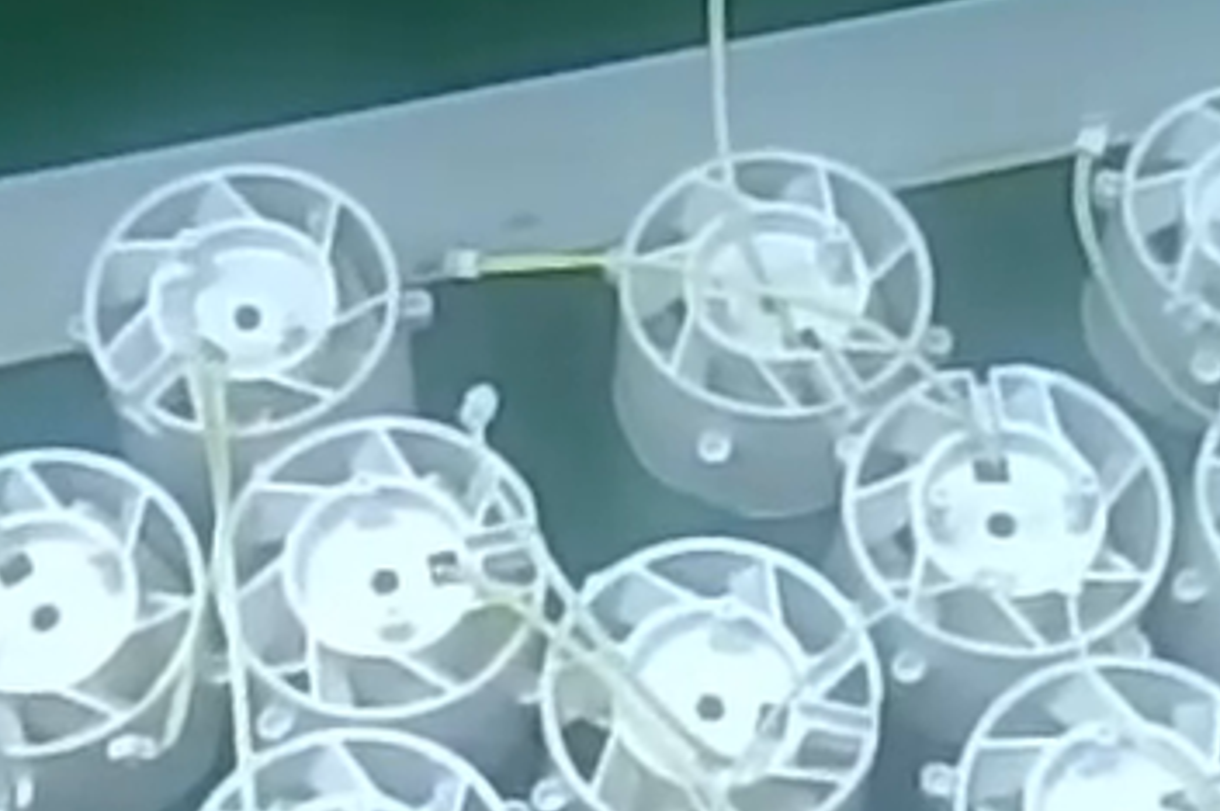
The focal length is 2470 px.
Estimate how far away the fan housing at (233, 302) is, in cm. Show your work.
Edges: (102, 384), (391, 244)
True size ~ 5.2 cm
Apparent size = sqrt((391 - 102)**2 + (384 - 244)**2) = 321 px
Distance from the camera = focal length * true size / apparent size = 2470 * 5.2 / 321 = 40.0 cm
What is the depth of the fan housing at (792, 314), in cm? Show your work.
Edges: (772, 149), (772, 521)
True size ~ 6.1 cm
Apparent size = 521 - 149 = 372 px
Distance from the camera = focal length * true size / apparent size = 2470 * 6.1 / 372 = 40.5 cm
